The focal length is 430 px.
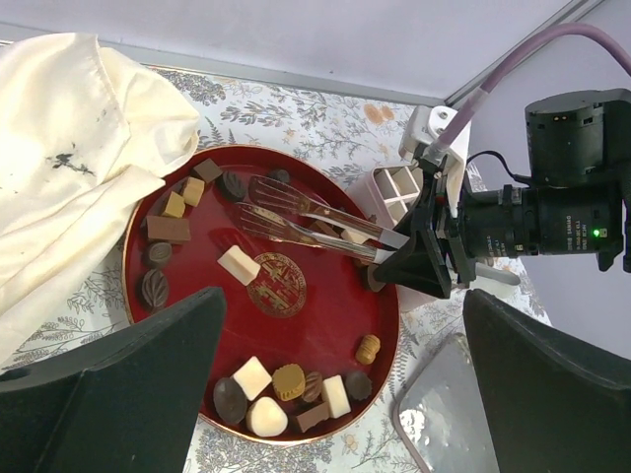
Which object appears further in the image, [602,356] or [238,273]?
[238,273]

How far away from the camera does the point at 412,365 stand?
19.84 inches

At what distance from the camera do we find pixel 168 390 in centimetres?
10.6

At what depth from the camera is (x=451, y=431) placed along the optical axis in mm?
491

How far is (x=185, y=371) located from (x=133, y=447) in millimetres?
28

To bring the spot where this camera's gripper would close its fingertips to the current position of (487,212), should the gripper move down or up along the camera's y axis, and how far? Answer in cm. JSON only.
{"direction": "up", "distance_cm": 4.0}

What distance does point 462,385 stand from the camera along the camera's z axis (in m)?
0.54

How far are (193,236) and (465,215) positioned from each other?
246 millimetres

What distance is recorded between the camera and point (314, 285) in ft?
1.52

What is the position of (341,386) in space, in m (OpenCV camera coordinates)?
(0.026, 0.147, 0.411)

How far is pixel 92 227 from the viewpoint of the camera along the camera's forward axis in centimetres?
32.1

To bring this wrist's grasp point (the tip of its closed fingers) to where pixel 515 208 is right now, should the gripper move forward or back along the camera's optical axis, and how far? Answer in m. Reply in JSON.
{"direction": "forward", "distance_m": 0.169}

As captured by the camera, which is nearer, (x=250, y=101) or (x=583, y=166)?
(x=583, y=166)

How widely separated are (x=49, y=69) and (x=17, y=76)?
0.02 metres

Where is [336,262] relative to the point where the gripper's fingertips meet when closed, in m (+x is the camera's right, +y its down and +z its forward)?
(0.015, 0.010, 0.346)

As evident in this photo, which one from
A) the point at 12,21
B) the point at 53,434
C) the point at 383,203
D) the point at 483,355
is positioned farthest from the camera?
the point at 383,203

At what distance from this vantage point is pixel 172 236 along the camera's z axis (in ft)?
1.23

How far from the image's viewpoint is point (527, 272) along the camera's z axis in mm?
825

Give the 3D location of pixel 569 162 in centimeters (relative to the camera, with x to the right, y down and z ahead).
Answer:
(17.6, -5.2, 27.8)

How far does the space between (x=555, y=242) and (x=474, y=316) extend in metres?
0.22

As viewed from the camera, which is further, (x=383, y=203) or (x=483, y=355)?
(x=383, y=203)

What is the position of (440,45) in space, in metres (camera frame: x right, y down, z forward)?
(0.205, -0.313, 0.680)

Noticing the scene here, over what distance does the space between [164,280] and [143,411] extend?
279 mm

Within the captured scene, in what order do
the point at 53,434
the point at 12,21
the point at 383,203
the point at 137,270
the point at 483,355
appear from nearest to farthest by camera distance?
the point at 53,434 → the point at 483,355 → the point at 137,270 → the point at 12,21 → the point at 383,203

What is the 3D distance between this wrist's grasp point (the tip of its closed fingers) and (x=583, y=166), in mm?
226

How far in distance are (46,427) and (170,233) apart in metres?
0.32

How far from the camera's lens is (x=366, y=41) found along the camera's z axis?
60.0 cm
